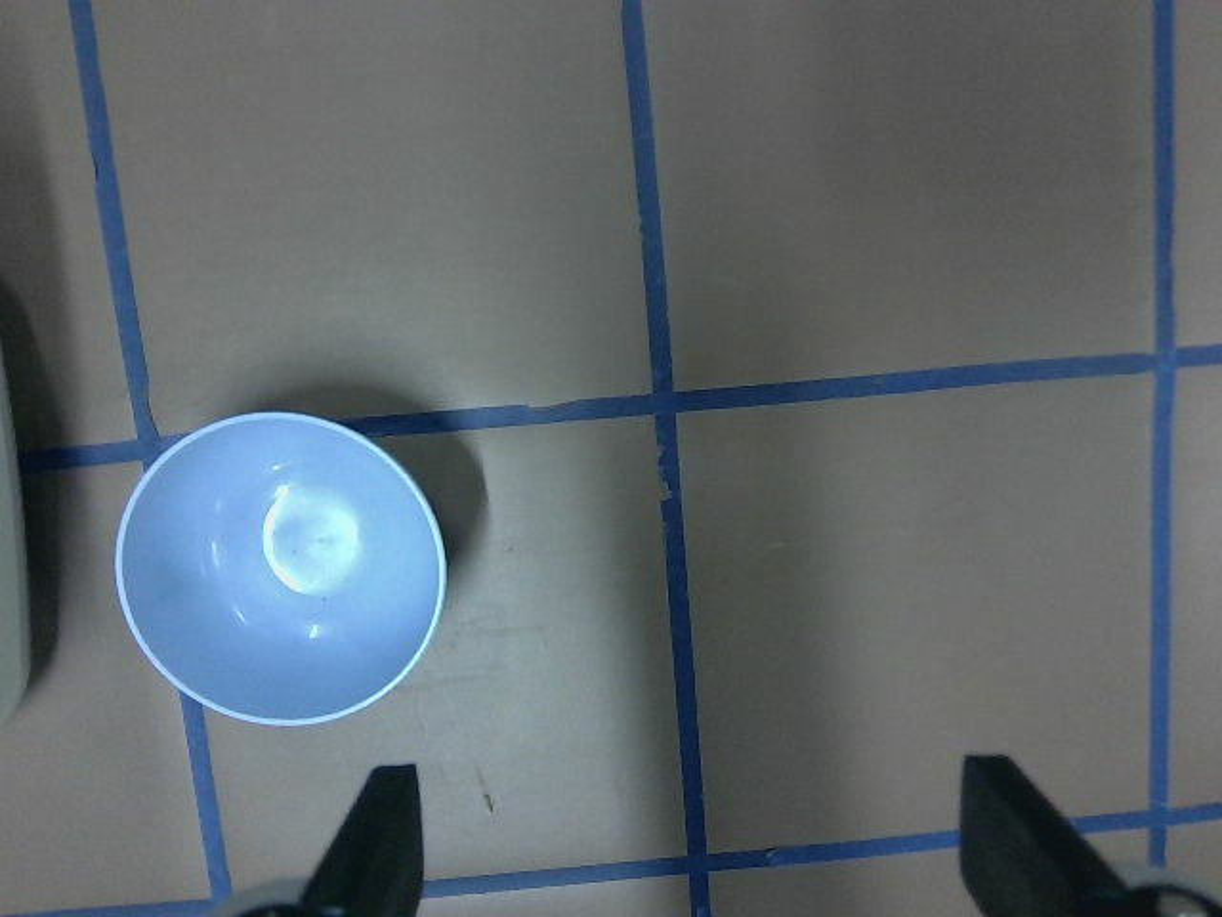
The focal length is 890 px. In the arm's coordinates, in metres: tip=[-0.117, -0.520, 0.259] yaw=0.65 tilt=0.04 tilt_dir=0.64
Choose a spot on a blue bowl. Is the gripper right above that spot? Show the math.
Blue bowl: pixel (281, 554)
Spot straight below the gripper: (624, 517)
Gap right in the image ~ -0.166 m
Gap up in the image ~ -0.015 m
Image right, in the arm's axes = (cos(yaw), sin(yaw)) = (cos(0.65), sin(0.65)) = (0.796, 0.605)
Image up, in the arm's axes = (-sin(yaw), cos(yaw)) = (-0.605, 0.796)
Move = gap right * image right + gap up * image up = -0.166 * (0.796, 0.605) + (-0.015) * (-0.605, 0.796) = (-0.123, -0.112) m
Target = tip + move = (-0.117, -0.520) + (-0.123, -0.112) = (-0.240, -0.632) m
Length of the move = sqrt((-0.123)**2 + (-0.112)**2) = 0.166 m
Lined up (within 0.02 m)? 0.166 >= 0.02, so no
